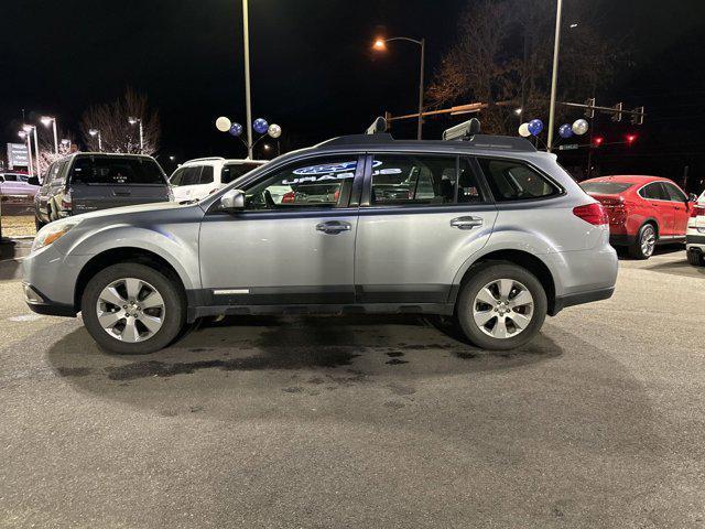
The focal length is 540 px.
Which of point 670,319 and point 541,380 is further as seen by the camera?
point 670,319

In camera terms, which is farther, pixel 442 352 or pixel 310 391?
pixel 442 352

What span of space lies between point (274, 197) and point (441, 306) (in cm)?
179

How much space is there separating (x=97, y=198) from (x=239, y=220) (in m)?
5.58

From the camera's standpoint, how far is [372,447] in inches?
124

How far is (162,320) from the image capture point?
4676 millimetres

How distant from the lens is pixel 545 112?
91.4 feet

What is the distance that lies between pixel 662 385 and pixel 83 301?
481cm

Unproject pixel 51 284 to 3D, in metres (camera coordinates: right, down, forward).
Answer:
(-2.59, 0.17, 4.59)

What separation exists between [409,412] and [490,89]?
2744 cm

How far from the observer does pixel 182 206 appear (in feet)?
15.6

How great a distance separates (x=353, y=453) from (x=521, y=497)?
0.94 meters

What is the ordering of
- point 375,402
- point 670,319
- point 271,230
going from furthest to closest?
point 670,319 → point 271,230 → point 375,402

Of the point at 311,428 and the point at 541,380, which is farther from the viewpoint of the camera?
the point at 541,380

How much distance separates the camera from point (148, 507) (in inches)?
101

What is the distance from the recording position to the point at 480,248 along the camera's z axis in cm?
475

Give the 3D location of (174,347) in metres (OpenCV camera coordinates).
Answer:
(-1.64, 0.77, 4.94)

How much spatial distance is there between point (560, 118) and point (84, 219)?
27752 millimetres

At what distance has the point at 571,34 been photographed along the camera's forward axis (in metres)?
26.1

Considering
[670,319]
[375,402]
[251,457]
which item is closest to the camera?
[251,457]

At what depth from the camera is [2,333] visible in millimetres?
5406

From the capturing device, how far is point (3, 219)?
19969mm

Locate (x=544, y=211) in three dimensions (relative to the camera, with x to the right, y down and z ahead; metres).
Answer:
(1.74, -0.48, 4.84)
